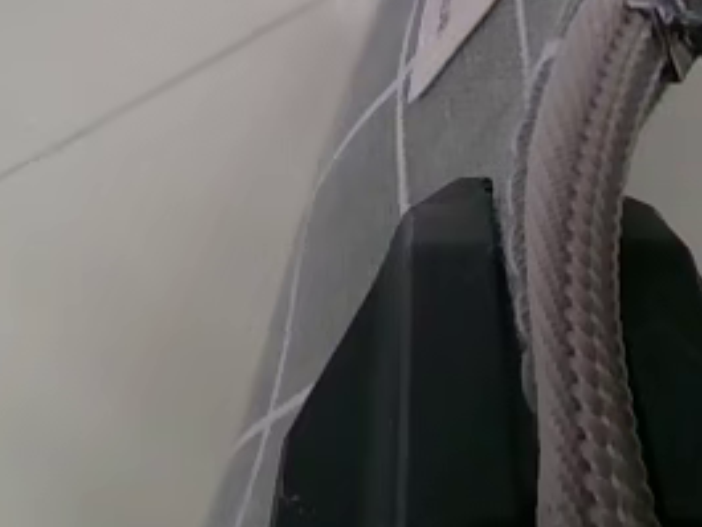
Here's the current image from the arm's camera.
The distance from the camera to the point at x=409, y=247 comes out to 76 millimeters.
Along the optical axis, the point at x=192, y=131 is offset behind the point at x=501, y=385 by 200 millimeters.
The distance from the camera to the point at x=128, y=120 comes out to 279 millimeters.
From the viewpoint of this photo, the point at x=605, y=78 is 76 millimeters away.
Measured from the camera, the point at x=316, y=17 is 292 millimeters away.
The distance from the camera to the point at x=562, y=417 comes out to 64 millimeters.
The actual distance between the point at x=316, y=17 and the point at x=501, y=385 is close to 238 millimeters.
